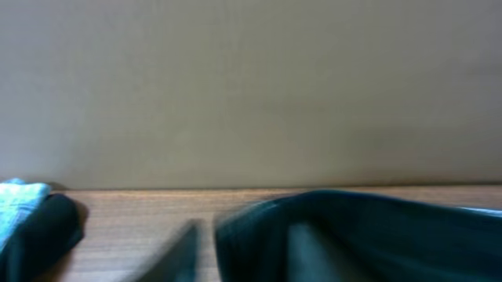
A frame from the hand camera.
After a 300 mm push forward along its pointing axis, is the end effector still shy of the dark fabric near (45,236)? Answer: No
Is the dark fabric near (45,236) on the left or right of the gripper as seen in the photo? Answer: Left, judging by the image.
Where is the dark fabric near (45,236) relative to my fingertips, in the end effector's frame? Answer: Go 231 mm left, 148 mm down and 136 mm forward.
